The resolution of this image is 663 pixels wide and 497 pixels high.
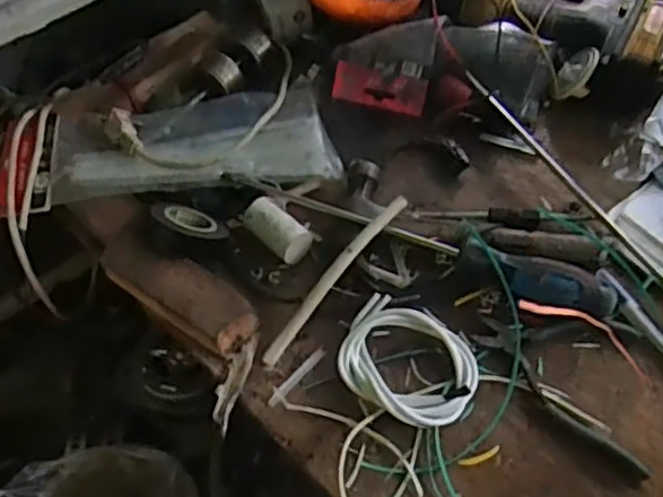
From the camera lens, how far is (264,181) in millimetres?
578

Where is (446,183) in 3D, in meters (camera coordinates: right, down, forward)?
(0.097, -0.055, 0.590)

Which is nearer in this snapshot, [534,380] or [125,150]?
[534,380]

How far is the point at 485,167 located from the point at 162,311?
288 millimetres

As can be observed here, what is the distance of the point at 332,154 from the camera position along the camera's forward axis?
1.934 ft

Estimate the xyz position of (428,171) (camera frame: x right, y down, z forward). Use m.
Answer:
(0.083, -0.066, 0.598)

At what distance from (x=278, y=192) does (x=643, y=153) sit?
304 mm

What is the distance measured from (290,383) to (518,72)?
0.332m

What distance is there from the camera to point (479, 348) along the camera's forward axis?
1.624ft

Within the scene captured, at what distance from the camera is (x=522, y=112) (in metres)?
0.615

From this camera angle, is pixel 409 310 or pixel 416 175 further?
pixel 416 175

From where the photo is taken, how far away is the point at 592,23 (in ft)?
1.996

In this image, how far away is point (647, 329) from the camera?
49.2 cm

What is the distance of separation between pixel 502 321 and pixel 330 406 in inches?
5.37

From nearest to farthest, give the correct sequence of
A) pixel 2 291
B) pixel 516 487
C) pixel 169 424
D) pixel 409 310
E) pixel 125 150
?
pixel 516 487, pixel 409 310, pixel 125 150, pixel 169 424, pixel 2 291

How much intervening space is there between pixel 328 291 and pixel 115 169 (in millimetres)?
205

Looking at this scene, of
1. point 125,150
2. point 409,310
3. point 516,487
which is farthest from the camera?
point 125,150

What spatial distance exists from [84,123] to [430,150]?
11.68 inches

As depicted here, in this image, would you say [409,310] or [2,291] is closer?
[409,310]

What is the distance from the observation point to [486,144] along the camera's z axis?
0.604 meters

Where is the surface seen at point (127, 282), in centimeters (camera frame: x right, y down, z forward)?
(-15.2, 2.6, 52.8)

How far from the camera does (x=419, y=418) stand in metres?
0.461

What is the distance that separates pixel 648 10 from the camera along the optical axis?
1.951 feet
